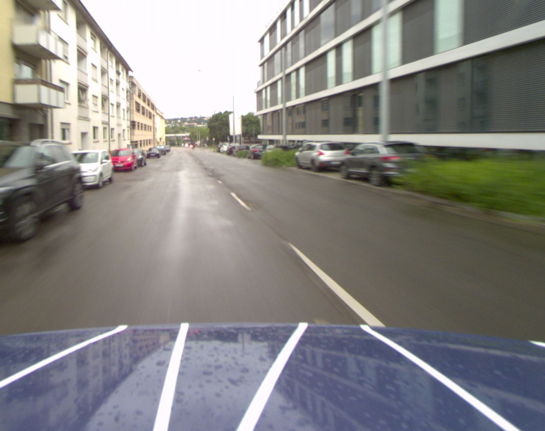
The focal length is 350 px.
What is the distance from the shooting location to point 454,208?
32.8ft

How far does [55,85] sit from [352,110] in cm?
1990

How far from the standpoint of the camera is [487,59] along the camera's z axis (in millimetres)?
15157

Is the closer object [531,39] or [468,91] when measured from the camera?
[531,39]

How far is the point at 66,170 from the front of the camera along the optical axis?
7.45 m

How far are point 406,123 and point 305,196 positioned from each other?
11403mm

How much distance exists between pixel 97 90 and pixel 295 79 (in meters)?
20.2

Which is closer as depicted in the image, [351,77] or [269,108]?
[351,77]

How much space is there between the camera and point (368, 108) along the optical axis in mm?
23673

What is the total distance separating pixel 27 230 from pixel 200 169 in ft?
53.1

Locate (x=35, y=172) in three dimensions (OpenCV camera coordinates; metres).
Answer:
(-4.48, -0.73, 5.79)

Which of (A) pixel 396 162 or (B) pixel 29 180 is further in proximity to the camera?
(A) pixel 396 162

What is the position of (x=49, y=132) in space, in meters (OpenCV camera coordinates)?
(-12.60, -4.45, 17.14)

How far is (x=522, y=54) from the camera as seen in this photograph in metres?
13.8

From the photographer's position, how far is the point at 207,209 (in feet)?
29.5

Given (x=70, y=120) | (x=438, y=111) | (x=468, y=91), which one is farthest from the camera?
(x=70, y=120)

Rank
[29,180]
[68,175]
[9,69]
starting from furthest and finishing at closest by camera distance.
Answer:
[9,69] → [68,175] → [29,180]

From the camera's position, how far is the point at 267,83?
46134mm

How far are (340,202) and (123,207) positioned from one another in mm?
6001

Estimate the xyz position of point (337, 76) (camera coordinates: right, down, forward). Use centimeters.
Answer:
(479, -1059, 2732)

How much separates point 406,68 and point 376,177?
9.01 m

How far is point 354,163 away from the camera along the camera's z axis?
49.7ft

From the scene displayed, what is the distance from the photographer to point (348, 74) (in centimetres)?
2550
